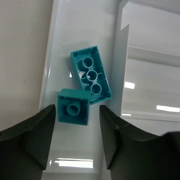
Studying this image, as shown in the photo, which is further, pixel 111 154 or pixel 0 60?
pixel 0 60

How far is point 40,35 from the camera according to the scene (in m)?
0.179

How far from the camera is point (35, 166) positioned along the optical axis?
9.1 cm

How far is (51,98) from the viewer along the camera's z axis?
0.586ft

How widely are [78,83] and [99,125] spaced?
0.062 meters

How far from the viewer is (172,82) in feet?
0.718

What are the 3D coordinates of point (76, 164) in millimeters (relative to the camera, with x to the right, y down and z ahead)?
(-17, 95, 184)

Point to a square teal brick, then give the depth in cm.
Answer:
[72,107], 14.8 cm

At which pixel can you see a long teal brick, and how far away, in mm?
[90,75], 174 mm

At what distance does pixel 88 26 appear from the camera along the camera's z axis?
192 mm

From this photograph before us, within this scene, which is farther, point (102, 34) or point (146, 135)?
point (102, 34)

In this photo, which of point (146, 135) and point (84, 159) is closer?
point (146, 135)

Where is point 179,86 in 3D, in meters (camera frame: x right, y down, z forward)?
(0.134, -0.006, 0.222)

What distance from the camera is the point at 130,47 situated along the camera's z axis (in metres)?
0.200

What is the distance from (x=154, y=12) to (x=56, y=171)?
9.99 inches

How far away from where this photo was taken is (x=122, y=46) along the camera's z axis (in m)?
0.174

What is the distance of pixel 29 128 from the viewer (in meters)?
0.084

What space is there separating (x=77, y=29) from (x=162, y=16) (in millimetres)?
130

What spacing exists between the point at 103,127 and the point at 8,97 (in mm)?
118
